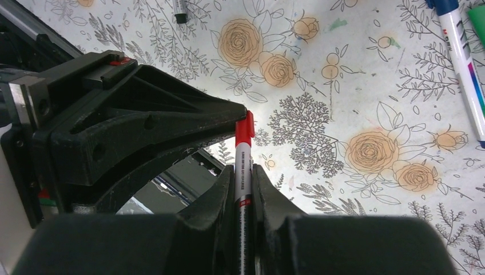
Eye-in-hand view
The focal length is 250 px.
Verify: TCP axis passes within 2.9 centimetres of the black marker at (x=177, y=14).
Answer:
No.
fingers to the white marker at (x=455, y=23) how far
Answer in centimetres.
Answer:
About 16.1 centimetres.
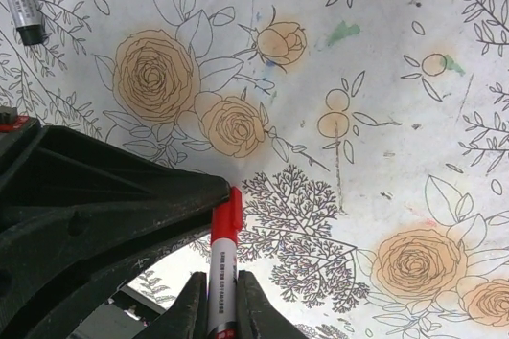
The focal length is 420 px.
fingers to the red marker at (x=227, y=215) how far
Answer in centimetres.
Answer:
About 3.6 centimetres.
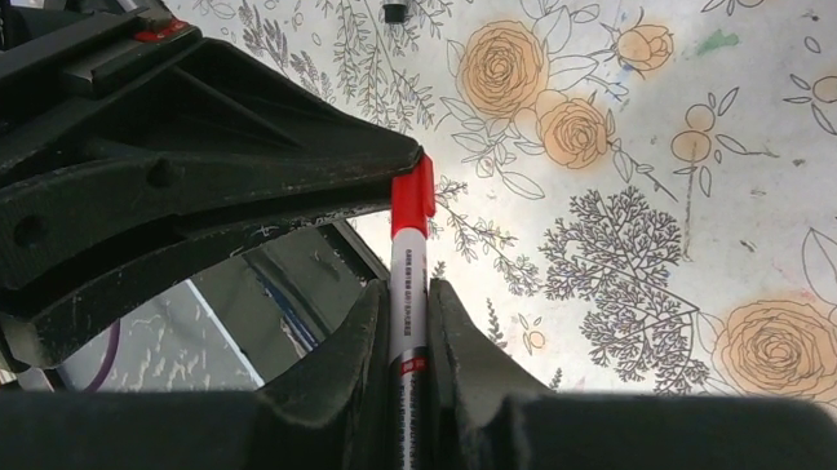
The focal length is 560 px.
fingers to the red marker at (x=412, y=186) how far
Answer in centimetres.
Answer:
About 4.2 centimetres.
